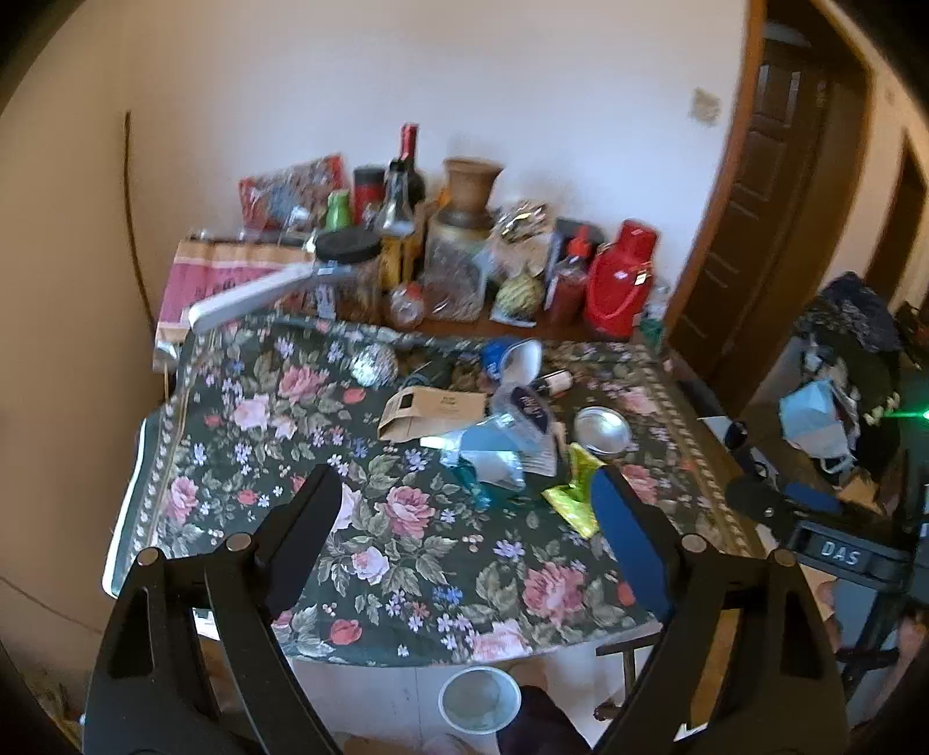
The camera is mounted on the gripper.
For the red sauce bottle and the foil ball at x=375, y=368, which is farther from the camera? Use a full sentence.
Ranking the red sauce bottle and the foil ball at x=375, y=368 by depth, the farther comes out as the red sauce bottle.

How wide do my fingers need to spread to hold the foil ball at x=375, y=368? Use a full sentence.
The foil ball at x=375, y=368 measures 0.060 metres across.

